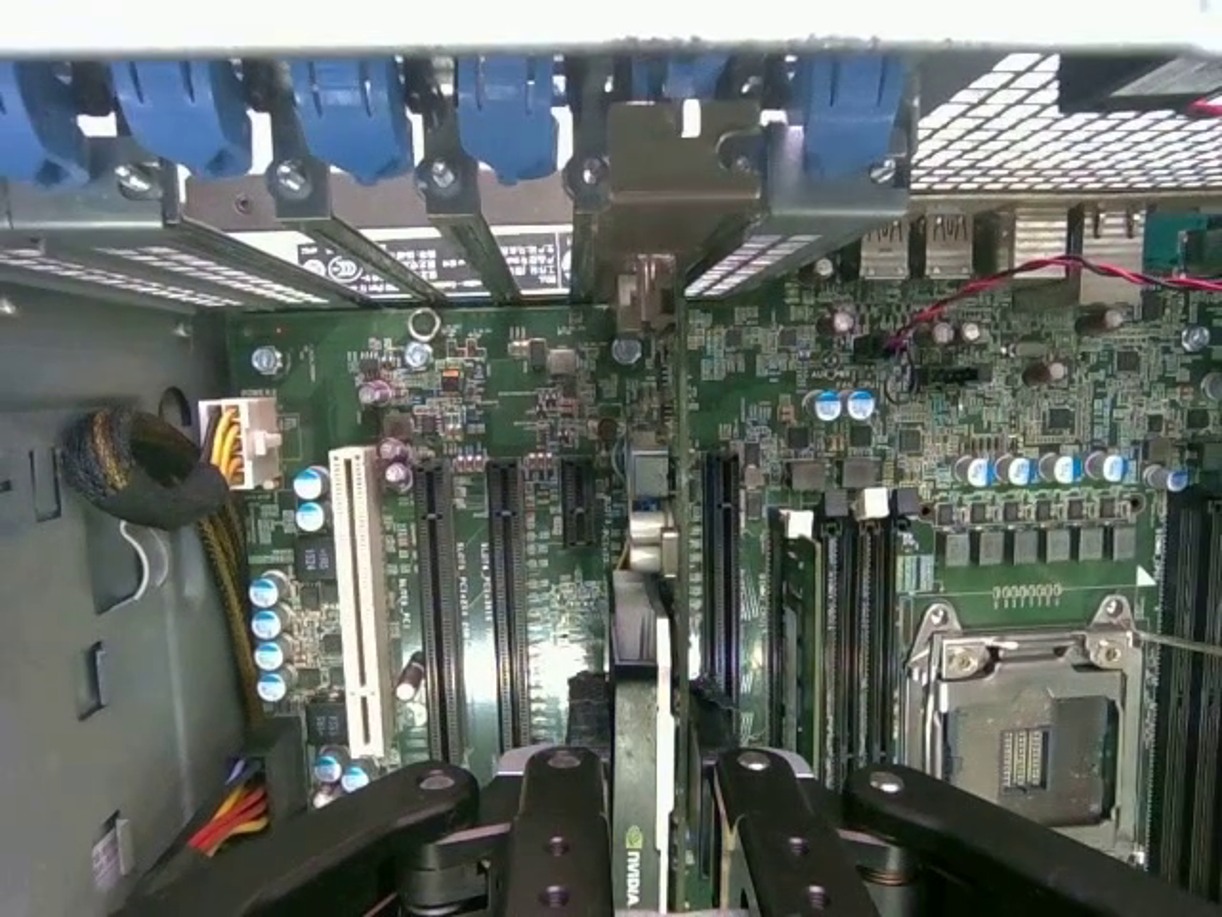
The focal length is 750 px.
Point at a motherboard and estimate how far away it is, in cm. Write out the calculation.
Location: (919, 577)
Edges: (247, 510), (1165, 577)
Apparent span = √((1165 − 247)² + (577 − 510)²) = 920 px
True span ≈ 27.6 cm
Depth = focal length × true span / apparent span = 750 × 27.6 / 920 = 22.5 cm
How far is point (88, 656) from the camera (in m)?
0.156
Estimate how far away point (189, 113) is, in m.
0.088
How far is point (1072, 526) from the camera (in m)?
0.226
